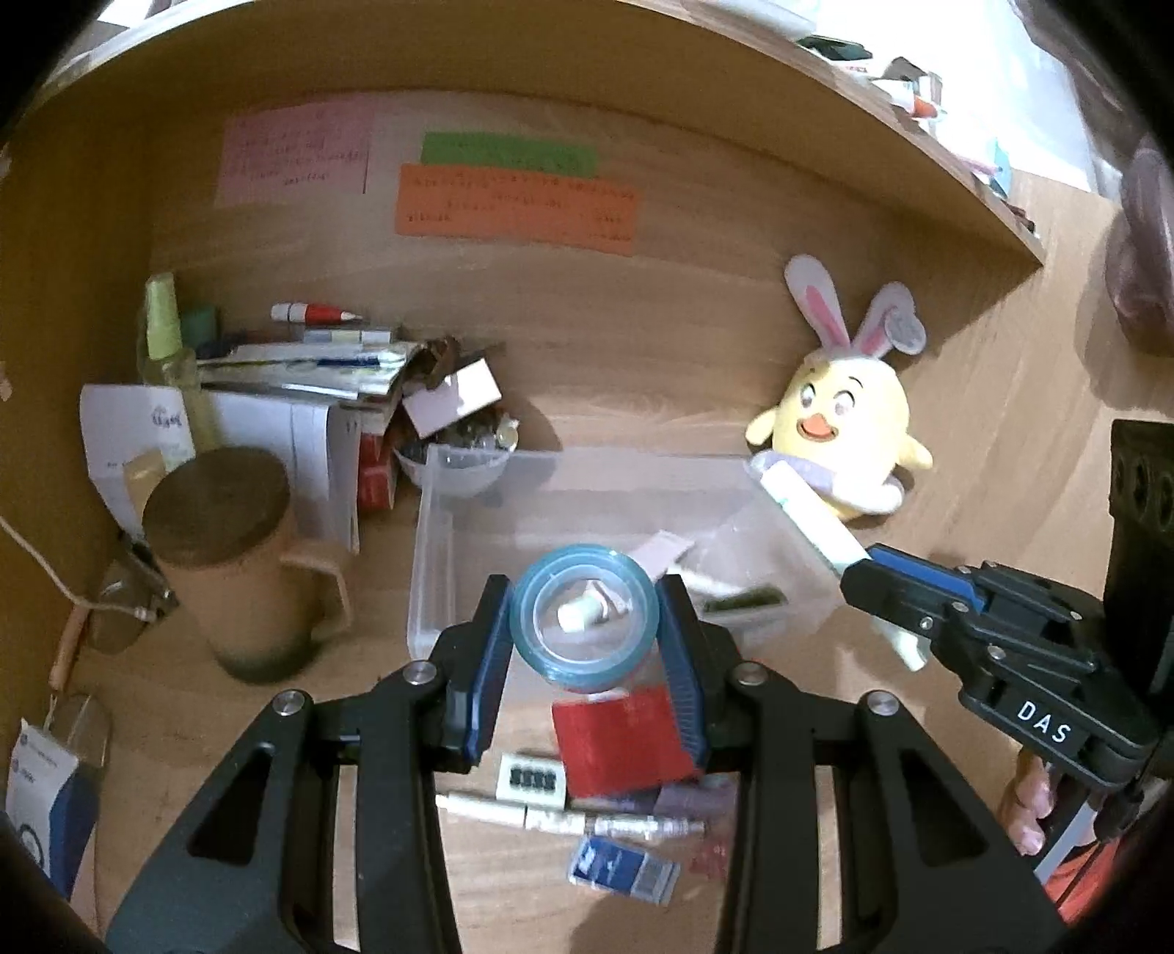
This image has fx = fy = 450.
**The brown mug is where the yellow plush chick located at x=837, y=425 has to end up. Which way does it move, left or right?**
left

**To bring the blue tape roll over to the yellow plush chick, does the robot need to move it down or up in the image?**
up

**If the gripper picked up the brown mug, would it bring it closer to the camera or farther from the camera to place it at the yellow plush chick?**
farther

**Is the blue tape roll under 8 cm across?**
yes

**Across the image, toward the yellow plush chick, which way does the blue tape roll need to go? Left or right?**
right

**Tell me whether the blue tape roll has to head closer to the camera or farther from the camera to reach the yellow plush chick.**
farther

